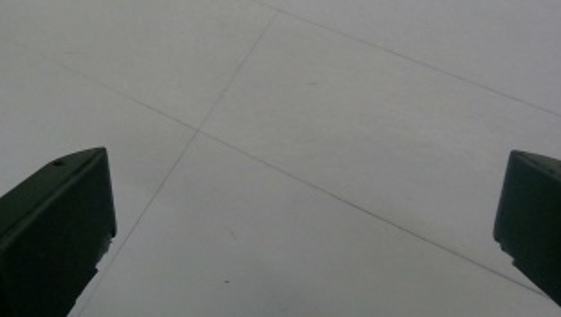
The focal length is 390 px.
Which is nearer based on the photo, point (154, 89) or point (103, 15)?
point (154, 89)

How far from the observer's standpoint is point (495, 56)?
8.75 inches

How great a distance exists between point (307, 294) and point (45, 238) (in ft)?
0.427

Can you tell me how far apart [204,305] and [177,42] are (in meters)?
0.147

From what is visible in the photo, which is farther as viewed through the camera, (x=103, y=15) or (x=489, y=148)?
(x=103, y=15)

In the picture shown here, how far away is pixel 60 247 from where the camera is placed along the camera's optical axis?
0.070 metres

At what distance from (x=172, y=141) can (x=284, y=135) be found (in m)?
0.059

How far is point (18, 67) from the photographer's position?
222 millimetres

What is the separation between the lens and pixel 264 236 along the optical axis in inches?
7.28

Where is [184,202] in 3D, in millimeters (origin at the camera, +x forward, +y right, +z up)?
(191, -47, -21)

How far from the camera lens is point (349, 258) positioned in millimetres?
181

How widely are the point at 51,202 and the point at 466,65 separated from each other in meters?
0.218

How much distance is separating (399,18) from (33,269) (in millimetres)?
227

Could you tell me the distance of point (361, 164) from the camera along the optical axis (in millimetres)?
198

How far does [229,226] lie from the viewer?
18.7cm

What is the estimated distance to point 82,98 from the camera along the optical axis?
21.4 centimetres

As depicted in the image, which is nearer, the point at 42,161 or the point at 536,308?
the point at 536,308

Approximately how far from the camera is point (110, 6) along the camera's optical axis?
239 millimetres

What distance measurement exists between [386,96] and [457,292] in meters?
0.102

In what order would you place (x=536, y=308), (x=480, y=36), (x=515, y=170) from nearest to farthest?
1. (x=515, y=170)
2. (x=536, y=308)
3. (x=480, y=36)

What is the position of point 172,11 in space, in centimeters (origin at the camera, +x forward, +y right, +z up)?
(23.7, -6.7, 9.1)

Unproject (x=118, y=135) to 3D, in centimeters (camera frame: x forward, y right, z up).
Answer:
(20.5, -8.7, 1.2)

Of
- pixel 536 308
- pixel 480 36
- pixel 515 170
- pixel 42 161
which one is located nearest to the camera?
pixel 515 170
